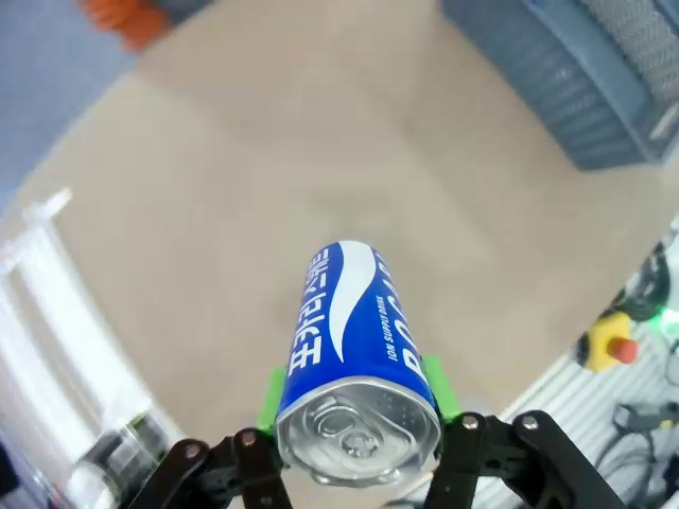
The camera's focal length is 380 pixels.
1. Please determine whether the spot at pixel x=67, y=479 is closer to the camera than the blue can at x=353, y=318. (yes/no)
no
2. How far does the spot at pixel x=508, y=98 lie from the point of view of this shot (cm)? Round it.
38
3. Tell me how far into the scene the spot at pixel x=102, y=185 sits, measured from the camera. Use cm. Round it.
38
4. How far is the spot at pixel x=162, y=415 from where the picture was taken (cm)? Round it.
38
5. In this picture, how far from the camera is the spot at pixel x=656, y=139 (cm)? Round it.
29
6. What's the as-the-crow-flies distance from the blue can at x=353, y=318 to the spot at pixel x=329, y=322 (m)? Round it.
0.01
